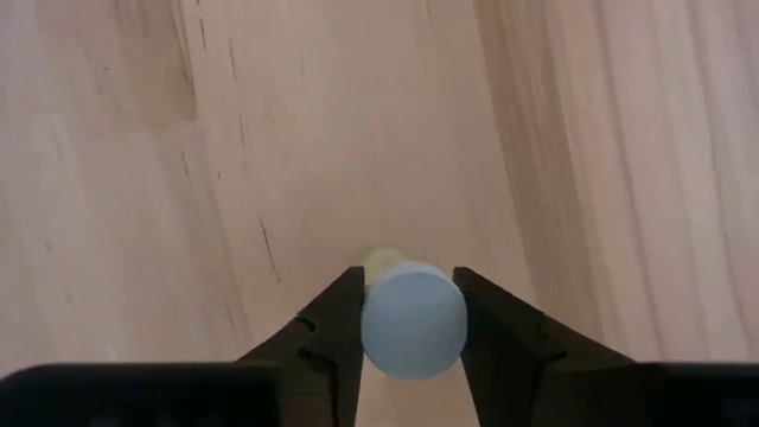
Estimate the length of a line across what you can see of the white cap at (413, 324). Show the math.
Real size ≈ 2.6 cm
Endpoints: (411, 380), (417, 261)
Size in pixels = √((417 - 411)² + (380 - 261)²) = 119 px
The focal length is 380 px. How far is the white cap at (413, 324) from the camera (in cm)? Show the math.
Distance = focal length · real size / size in pixels = 380 · 2.6 / 119 = 8.3 cm
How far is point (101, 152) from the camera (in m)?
0.141
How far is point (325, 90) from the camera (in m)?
0.147
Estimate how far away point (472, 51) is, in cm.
15.1
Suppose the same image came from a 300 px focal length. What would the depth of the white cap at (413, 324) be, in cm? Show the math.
Distance = focal length · real size / size in pixels = 300 · 2.6 / 119 = 6.6 cm
